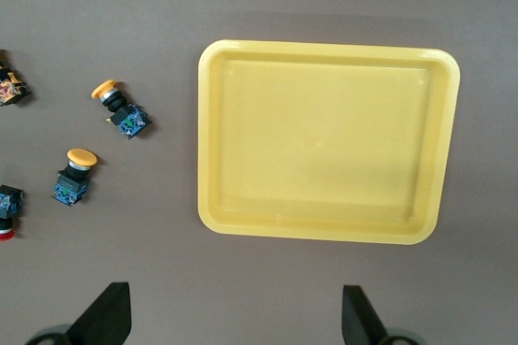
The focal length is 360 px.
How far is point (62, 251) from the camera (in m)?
0.568
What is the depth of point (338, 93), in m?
0.490
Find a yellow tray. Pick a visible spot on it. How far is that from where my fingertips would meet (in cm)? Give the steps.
Where the fingertips would meet: at (240, 294), depth ≈ 16.4 cm
Yellow tray: at (324, 137), depth ≈ 50.4 cm
Ahead = object depth − fingertip depth = 50.4 − 16.4 = 34.0 cm
Right of the fingertips ≈ 9.5 cm
Down from the fingertips ≈ -9.4 cm
Distance = √(ahead² + right² + down²) = √(34.0² + 9.5² + (-9.4)²) = 36.5 cm
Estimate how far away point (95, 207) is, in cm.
54.8
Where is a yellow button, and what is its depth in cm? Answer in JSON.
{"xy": [84, 158], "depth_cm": 51.3}
